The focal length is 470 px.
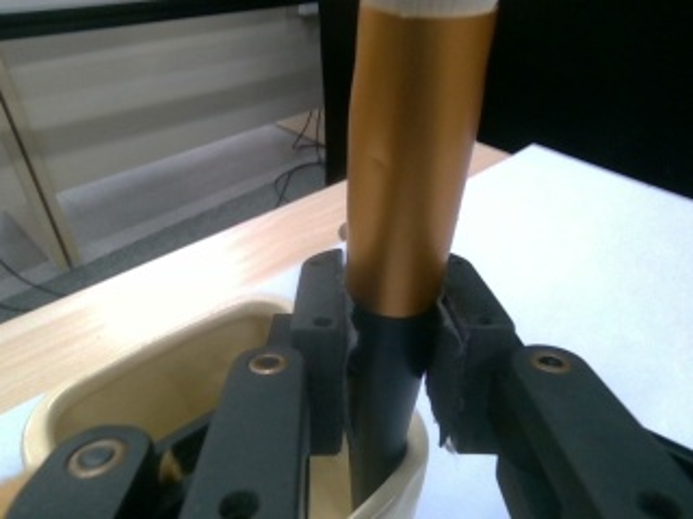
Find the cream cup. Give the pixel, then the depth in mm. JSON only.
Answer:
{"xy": [148, 379], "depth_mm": 138}

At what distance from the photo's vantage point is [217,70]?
1.397 m

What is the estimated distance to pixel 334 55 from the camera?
120.4cm

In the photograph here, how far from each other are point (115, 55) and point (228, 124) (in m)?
0.411

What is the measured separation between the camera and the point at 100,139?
1235mm

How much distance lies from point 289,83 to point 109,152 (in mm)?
659

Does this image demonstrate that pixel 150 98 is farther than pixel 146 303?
Yes

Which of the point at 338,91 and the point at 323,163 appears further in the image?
the point at 323,163

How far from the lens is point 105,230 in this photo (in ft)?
4.693

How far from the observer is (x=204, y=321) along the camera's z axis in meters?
0.145

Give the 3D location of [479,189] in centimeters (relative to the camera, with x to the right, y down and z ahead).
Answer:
(12.6, -6.7, 44.7)

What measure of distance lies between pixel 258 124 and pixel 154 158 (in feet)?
1.285

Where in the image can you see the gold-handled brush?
(414, 163)

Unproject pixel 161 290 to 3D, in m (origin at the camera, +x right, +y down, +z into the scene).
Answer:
(-0.136, 0.023, 0.341)

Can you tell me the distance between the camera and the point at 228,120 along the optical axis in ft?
4.966

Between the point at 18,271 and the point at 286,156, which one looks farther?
the point at 286,156

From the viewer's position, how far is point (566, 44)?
94.2 centimetres

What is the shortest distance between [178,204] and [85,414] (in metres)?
1.540

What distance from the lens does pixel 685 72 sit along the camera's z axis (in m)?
0.787
